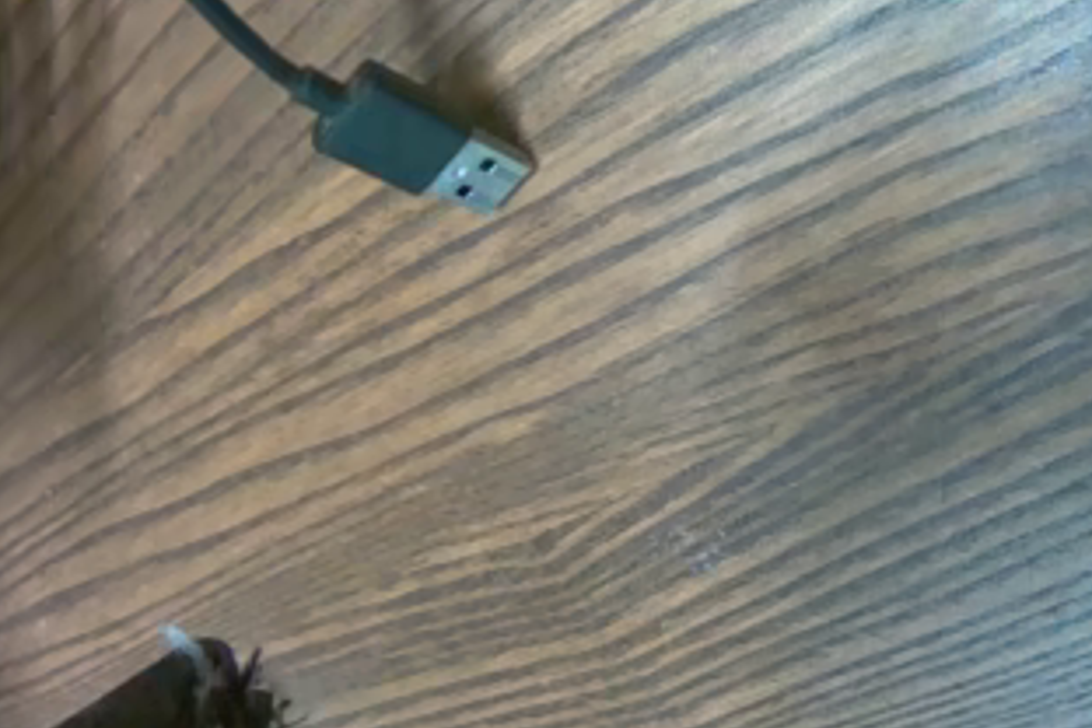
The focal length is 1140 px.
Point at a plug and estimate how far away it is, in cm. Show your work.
Location: (442, 159)
Endpoints: (297, 82), (516, 191)
Apparent size = sqrt((516 - 297)**2 + (191 - 82)**2) = 245 px
Real size ~ 3.6 cm
Depth = focal length * real size / apparent size = 1140 * 3.6 / 245 = 16.8 cm
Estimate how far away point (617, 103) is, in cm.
17.0
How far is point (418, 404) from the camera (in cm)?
20.3
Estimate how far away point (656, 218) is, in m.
0.17
